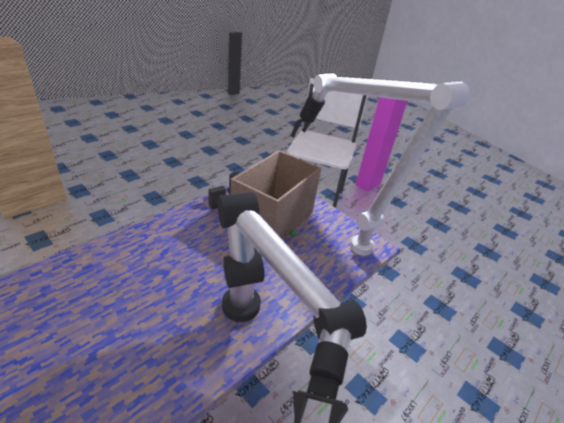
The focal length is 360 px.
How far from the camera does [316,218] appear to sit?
1511mm

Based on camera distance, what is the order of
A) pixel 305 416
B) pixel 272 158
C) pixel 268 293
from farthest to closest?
pixel 305 416, pixel 272 158, pixel 268 293

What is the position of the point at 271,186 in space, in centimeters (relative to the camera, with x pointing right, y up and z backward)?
(-4.3, 10.7, -154.7)

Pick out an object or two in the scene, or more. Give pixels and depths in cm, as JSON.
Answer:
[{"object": "box", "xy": [214, 195], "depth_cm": 144.4}]

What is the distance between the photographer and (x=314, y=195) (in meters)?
1.461

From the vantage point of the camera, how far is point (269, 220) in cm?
126.1

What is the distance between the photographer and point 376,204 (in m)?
1.222

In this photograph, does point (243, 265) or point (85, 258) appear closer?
point (243, 265)

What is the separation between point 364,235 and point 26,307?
107.7cm

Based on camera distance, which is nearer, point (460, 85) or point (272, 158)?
point (460, 85)

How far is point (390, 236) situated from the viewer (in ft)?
8.576

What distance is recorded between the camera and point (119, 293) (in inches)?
43.43

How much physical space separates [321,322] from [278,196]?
82.1 cm

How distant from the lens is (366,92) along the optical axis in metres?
1.182

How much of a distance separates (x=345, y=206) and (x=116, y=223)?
5.418ft

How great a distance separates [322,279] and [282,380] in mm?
714

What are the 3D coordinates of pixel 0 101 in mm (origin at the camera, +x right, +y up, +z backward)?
(-1547, 603, -2000)

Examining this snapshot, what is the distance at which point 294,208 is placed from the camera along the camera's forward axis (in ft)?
4.408
